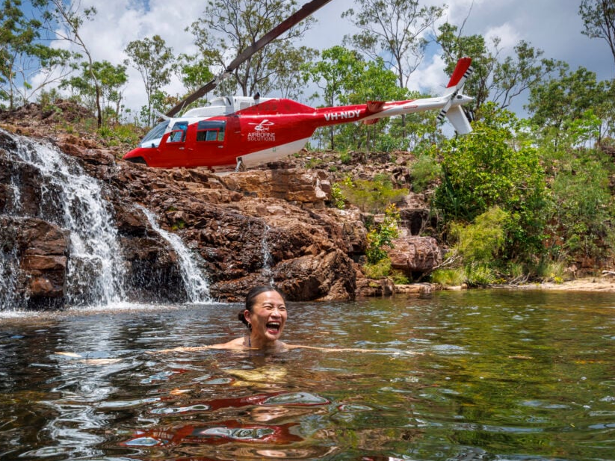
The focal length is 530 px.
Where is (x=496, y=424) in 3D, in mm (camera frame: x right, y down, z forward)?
(856, 876, 2428)

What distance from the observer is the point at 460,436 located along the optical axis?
7.32ft

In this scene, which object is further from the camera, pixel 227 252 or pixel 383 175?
pixel 383 175

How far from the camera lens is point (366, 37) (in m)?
39.4

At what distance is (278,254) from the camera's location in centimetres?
1346

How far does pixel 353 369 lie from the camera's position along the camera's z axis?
3.86 meters

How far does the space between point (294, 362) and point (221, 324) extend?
10.7 feet

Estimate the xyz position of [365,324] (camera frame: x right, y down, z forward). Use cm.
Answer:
(79, 129, 730)

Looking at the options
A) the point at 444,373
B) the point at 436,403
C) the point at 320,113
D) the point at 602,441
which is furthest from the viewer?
the point at 320,113

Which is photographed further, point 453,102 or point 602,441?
point 453,102

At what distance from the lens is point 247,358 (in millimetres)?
4303

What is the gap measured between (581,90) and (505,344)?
38421 millimetres

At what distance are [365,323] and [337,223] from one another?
893 centimetres

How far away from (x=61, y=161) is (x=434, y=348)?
12338mm

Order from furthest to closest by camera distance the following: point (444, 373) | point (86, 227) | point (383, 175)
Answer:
point (383, 175), point (86, 227), point (444, 373)

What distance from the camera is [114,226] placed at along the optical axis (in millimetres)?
12442

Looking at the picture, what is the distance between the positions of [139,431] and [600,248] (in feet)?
81.1

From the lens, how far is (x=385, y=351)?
15.5ft

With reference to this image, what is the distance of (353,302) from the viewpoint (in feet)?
39.2

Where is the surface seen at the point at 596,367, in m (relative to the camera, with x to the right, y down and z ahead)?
(2.08, 0.99, 3.85)

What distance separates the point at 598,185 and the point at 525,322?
20955 mm

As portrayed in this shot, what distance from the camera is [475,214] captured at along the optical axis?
2290 centimetres

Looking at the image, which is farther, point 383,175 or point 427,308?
point 383,175
